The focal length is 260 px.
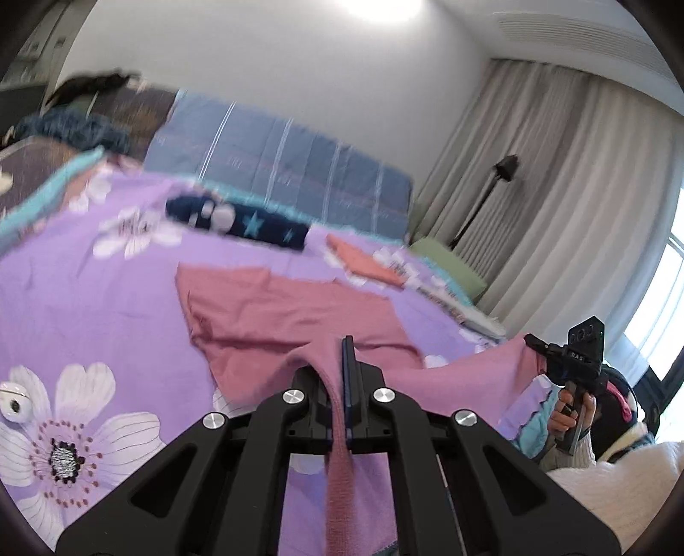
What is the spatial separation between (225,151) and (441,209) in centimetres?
144.2

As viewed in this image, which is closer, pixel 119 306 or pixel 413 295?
pixel 119 306

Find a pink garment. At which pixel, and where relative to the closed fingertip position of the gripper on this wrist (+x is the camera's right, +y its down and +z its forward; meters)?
(281, 317), offset (-0.093, 0.027, 0.284)

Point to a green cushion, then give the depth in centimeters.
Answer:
(448,265), 140.3 centimeters

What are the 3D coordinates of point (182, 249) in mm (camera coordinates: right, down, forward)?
(-307, -58, 448)

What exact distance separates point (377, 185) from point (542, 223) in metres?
1.003

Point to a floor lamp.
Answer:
[484, 201]

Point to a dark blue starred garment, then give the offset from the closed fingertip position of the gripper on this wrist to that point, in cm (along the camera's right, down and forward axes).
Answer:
(238, 217), offset (-24.4, -18.3, 46.4)

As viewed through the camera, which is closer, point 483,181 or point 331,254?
point 331,254

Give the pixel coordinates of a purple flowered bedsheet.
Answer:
(86,299)

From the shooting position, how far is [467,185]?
5.078 ft

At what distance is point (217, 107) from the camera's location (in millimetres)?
942

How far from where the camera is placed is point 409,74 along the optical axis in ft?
4.328

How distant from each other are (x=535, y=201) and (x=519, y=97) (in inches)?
33.22

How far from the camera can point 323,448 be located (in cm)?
6.9

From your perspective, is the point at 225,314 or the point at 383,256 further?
the point at 383,256

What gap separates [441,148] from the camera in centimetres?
173.9

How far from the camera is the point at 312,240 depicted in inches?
33.60

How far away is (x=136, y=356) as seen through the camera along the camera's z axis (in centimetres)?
23.0

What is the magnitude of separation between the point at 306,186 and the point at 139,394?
116.0cm

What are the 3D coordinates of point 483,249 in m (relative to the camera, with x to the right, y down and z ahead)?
(0.855, -0.171, 1.398)

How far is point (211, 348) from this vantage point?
0.292 m
